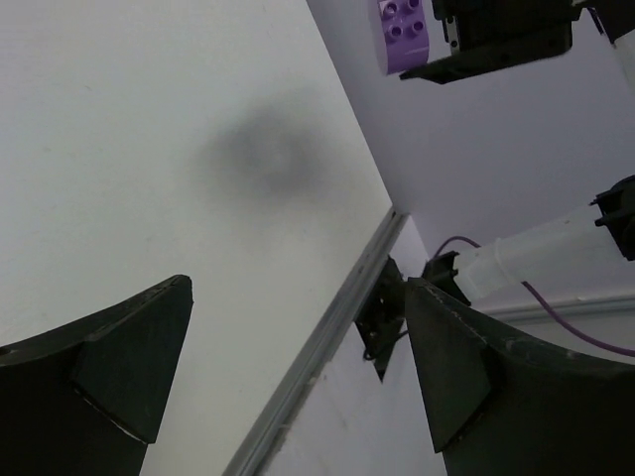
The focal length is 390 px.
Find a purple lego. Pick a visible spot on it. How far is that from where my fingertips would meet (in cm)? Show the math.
Where the fingertips would meet: at (296, 285), depth ~ 14.9 cm
Purple lego: at (398, 20), depth ~ 28.2 cm
Forward = object depth - fingertip depth = 28.2 - 14.9 = 13.3 cm
Right of the fingertips ~ 7.0 cm
Down from the fingertips ~ -17.9 cm
Total distance = sqrt(forward**2 + right**2 + down**2) = sqrt(13.3**2 + 7.0**2 + (-17.9)**2) = 23.4 cm
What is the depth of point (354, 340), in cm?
57.4
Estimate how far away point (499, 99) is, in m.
0.71
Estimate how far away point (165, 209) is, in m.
0.36
